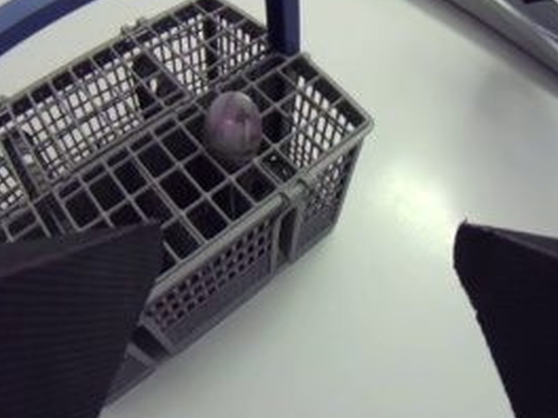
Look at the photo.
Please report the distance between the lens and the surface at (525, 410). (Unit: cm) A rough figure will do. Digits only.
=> 8
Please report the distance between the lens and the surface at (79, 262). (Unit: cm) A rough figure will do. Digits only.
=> 7
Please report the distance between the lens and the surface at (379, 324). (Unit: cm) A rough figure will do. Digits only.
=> 31
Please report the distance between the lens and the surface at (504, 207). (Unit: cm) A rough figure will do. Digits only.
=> 36
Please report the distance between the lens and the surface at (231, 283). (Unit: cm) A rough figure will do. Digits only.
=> 26
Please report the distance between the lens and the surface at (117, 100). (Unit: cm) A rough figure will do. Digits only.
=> 24
